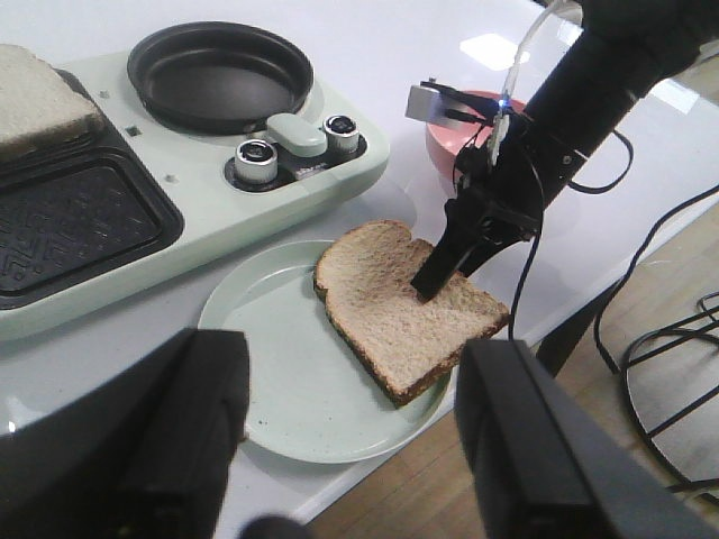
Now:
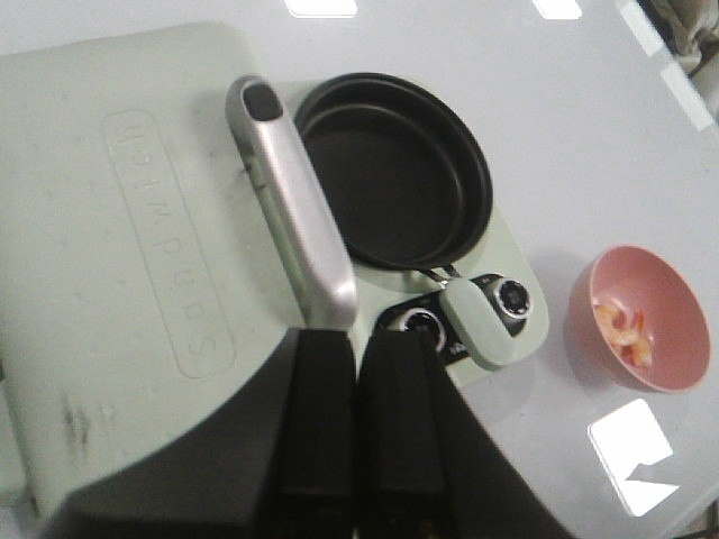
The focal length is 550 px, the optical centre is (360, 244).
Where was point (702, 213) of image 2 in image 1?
hidden
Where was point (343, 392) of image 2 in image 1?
on the gripper
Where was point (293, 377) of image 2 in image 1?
on the gripper
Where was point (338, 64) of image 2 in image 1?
hidden
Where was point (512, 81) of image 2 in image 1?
[359, 31]
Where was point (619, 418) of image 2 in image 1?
hidden
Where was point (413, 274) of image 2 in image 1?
[255, 134]
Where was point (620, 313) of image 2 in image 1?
hidden
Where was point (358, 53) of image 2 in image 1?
hidden
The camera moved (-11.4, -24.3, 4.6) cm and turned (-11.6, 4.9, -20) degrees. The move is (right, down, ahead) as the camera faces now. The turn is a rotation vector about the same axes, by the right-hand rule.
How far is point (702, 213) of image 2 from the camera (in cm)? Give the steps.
Match in image 1: hidden, so can't triangulate
Depth ~ 68.3 cm
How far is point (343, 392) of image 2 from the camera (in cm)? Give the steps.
Match in image 1: it moves with the camera, so can't triangulate
Depth ~ 9.2 cm
